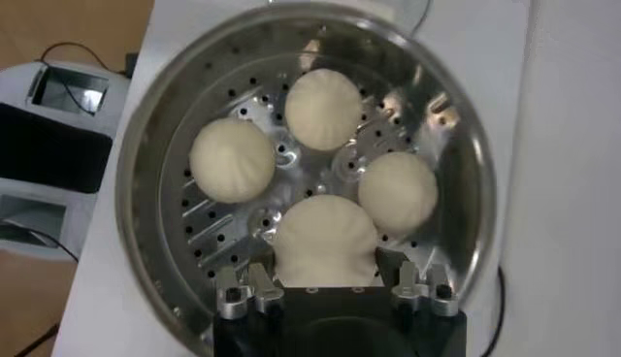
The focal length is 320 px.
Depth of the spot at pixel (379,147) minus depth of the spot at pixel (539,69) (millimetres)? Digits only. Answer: -187
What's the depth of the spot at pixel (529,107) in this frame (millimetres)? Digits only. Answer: 515
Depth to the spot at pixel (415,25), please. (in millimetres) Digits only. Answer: 506
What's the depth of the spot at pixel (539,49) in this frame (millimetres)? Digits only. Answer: 518
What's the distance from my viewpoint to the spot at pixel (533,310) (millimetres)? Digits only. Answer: 488
